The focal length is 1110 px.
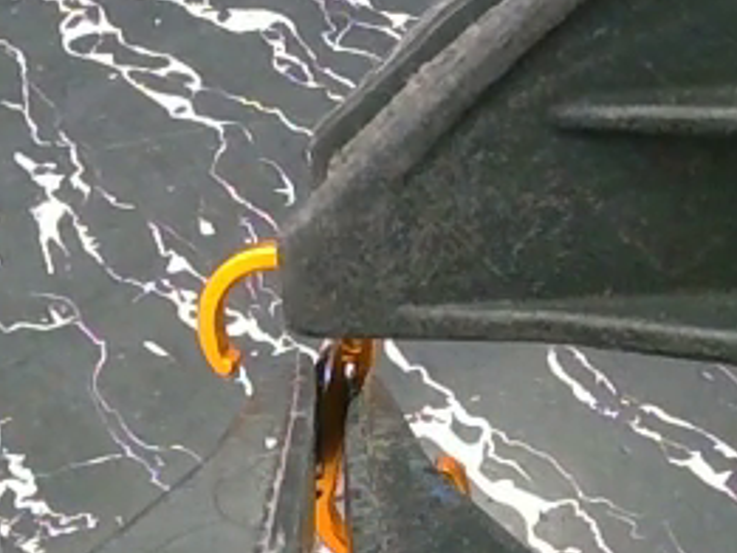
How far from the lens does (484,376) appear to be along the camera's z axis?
0.427m

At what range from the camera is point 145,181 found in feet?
1.534

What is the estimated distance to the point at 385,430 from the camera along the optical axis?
119 millimetres

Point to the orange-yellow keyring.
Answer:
(216, 306)

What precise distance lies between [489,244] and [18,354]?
342mm

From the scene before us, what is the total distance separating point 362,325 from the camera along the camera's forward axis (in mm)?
116

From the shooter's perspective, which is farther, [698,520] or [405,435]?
[698,520]

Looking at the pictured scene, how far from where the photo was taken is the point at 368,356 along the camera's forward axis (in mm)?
144

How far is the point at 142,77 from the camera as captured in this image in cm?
49.9

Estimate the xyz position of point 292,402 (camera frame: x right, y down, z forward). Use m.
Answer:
(-0.009, 0.014, 0.128)

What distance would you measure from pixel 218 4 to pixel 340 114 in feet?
1.313

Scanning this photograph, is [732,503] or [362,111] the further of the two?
[732,503]

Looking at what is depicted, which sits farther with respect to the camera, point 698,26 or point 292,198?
point 292,198

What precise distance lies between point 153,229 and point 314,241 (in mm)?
352

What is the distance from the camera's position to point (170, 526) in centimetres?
9.1

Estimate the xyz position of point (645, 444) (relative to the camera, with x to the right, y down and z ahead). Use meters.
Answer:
(0.103, 0.063, 0.416)

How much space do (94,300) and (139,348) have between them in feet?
0.096

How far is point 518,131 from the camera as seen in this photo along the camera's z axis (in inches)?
4.22
